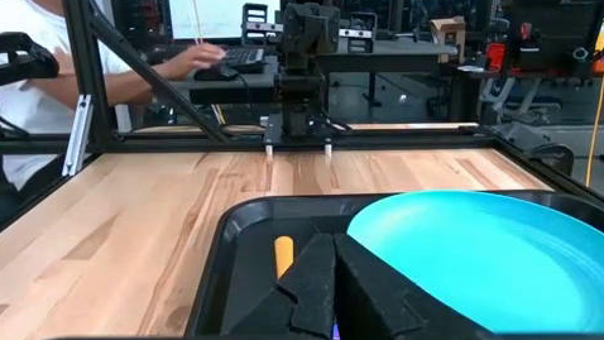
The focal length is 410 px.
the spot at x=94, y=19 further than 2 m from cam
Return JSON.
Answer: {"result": false}
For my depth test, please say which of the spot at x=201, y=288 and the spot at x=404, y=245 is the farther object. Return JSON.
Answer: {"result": "spot at x=404, y=245"}
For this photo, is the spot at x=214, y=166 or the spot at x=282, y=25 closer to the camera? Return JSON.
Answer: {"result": "spot at x=282, y=25"}
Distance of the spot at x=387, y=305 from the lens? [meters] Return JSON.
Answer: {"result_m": 0.066}
